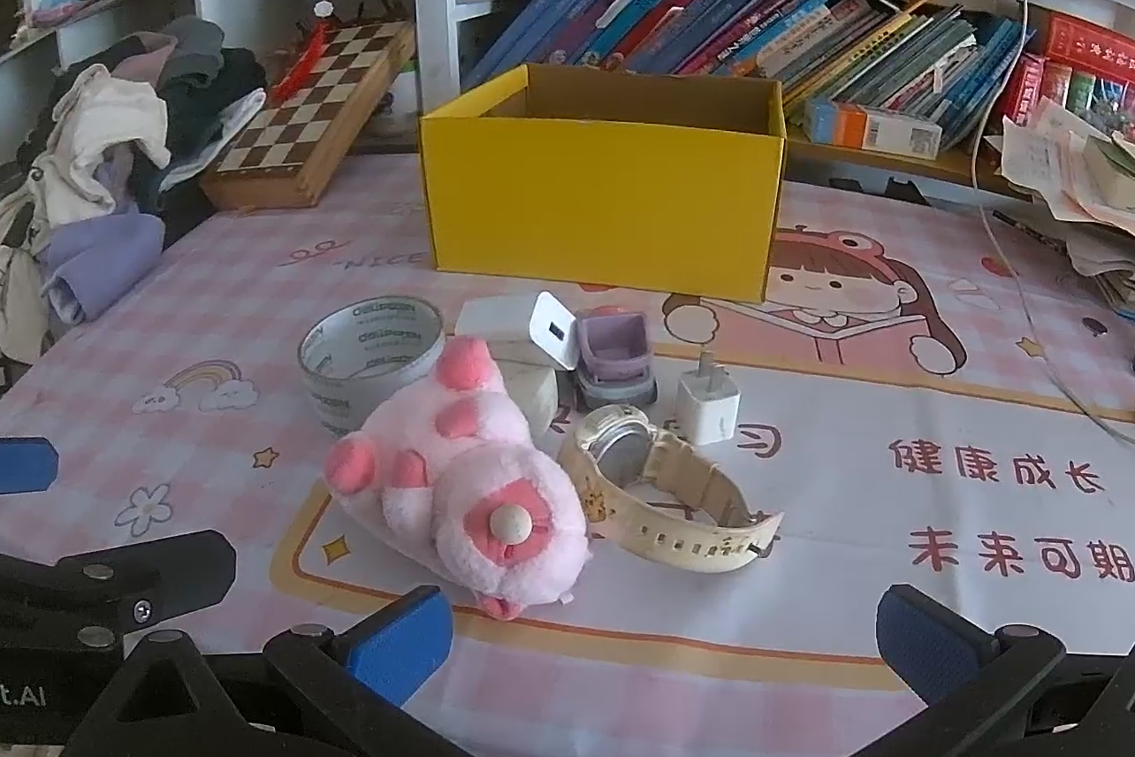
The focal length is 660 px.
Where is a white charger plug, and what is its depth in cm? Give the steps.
Position in the image: (708, 405)
Edges: (676, 395), (739, 402)
Size in the image = sqrt((739 - 676)^2 + (402 - 395)^2) = 63 px
Real size ≈ 3.1 cm
Distance from the camera = focal length * real size / size in the image = 660 * 3.1 / 63 = 32.5 cm
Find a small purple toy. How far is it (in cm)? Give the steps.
Position in the image: (615, 359)
Edges: (577, 362), (652, 356)
Size in the image = sqrt((652 - 577)^2 + (362 - 356)^2) = 75 px
Real size ≈ 3.8 cm
Distance from the camera = focal length * real size / size in the image = 660 * 3.8 / 75 = 33.4 cm
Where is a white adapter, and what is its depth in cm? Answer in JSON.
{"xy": [516, 324], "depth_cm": 30.1}
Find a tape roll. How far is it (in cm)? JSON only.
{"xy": [370, 355], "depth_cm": 36.3}
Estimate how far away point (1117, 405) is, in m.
0.38
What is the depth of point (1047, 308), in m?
0.48
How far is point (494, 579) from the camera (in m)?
0.22
